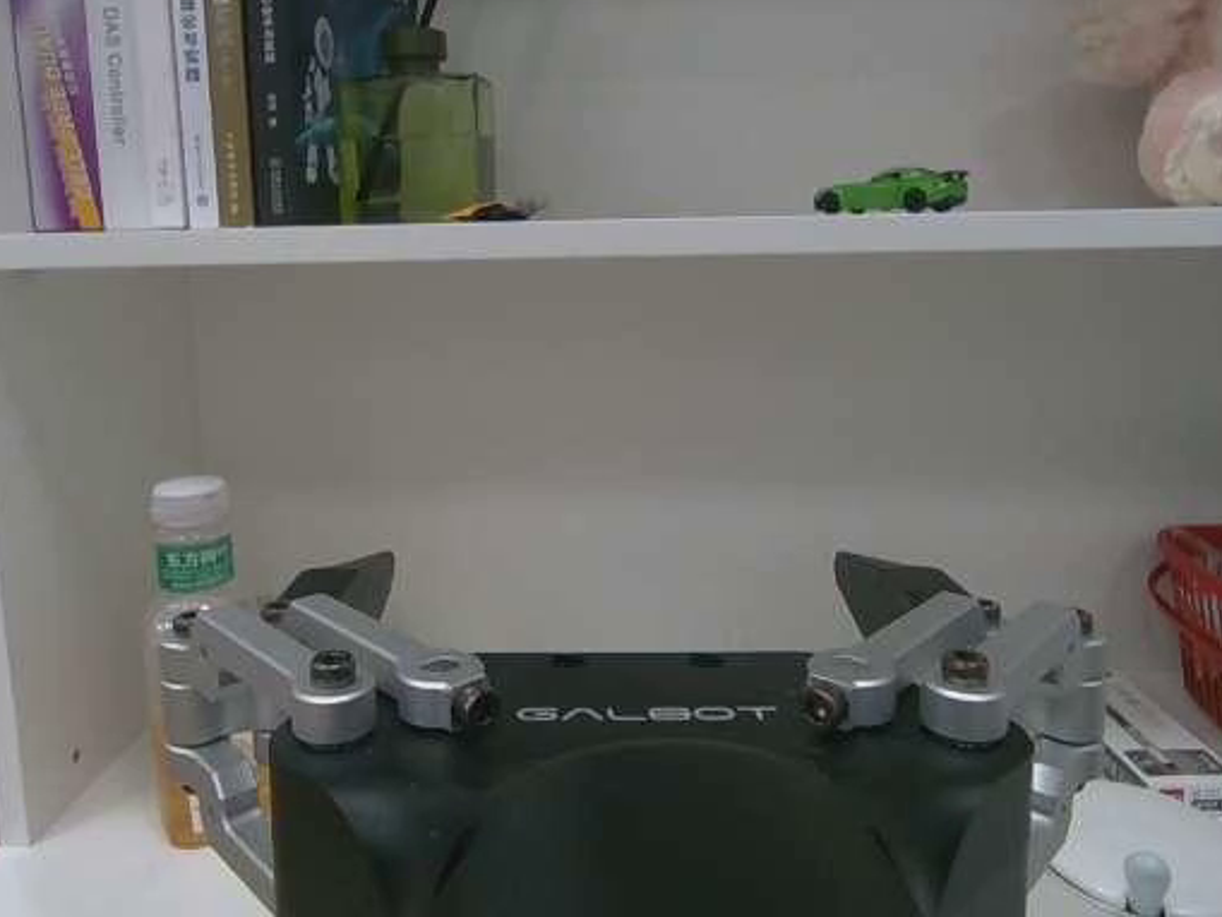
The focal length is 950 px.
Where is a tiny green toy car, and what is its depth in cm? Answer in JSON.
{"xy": [894, 195], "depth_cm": 49.9}
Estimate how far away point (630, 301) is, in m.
0.697
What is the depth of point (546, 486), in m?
0.722
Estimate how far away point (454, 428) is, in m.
0.722
